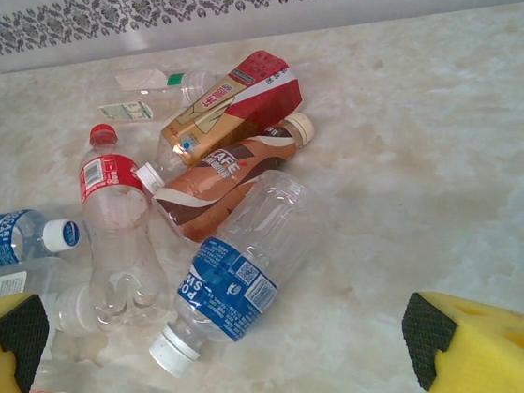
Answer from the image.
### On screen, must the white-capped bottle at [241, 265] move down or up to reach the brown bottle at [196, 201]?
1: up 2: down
1

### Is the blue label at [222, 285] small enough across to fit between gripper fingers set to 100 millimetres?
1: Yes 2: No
1

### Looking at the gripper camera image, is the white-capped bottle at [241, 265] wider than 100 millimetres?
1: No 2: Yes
1

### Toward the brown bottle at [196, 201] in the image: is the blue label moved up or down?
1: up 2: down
1

